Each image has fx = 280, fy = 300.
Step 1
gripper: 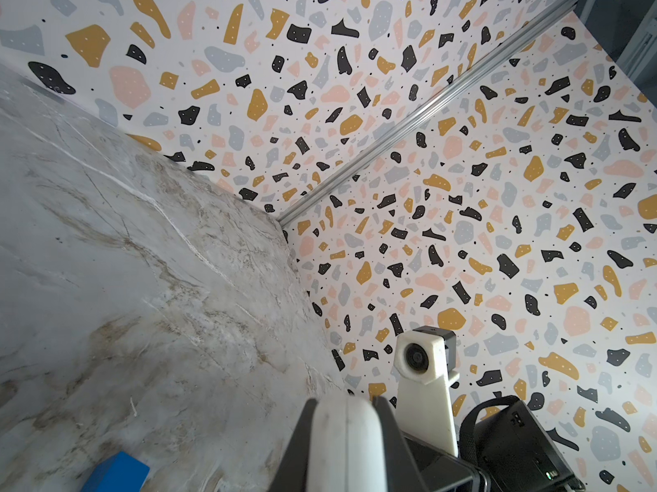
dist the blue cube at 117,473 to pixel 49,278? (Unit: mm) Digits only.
183
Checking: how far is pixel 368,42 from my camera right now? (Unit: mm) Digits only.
571
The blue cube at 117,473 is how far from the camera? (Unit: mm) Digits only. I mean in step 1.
217
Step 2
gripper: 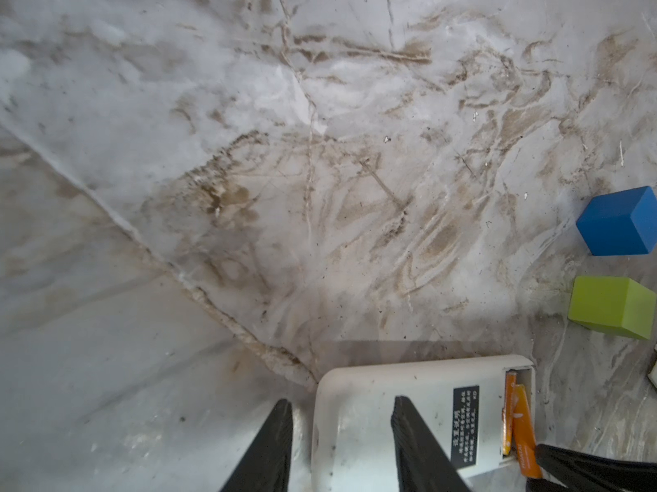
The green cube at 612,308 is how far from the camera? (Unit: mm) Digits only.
161
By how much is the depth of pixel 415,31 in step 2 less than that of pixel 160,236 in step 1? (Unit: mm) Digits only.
269
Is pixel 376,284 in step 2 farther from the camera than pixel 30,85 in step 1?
no
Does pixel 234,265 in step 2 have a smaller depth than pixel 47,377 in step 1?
yes
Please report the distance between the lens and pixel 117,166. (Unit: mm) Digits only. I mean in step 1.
434
